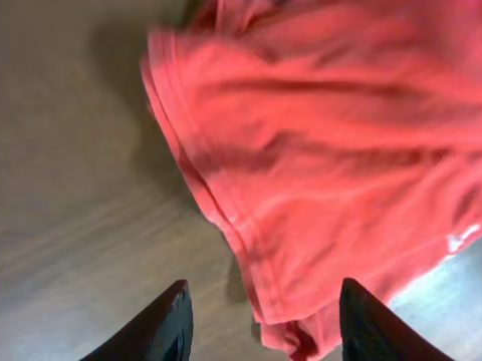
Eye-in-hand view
> the move, not forward, that aims the claw at the red cloth at <359, 114>?
Move 68mm to the right and 11mm up to align with the red cloth at <359, 114>.
> What distance along the pointing axis separates the jaws from the red cloth at <359, 114>?
165mm in the pointing direction.
